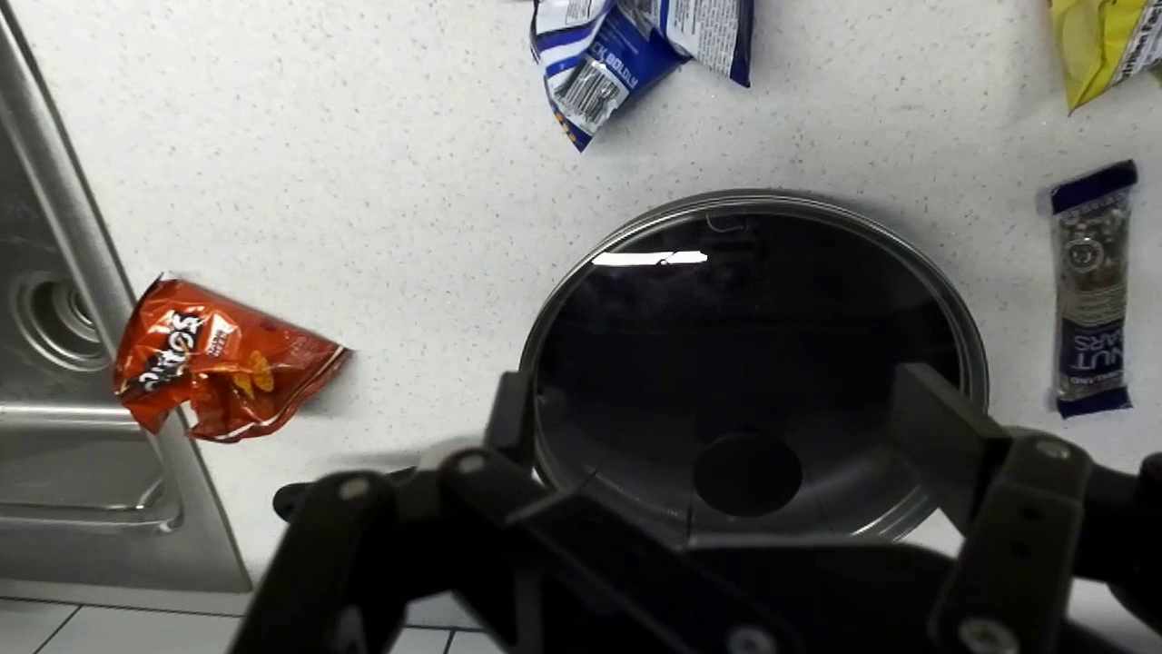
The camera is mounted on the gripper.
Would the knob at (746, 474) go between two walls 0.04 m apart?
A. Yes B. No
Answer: B.
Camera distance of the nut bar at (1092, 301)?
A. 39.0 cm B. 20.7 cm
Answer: A.
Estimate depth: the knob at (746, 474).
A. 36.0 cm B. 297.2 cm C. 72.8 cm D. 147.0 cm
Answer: A.
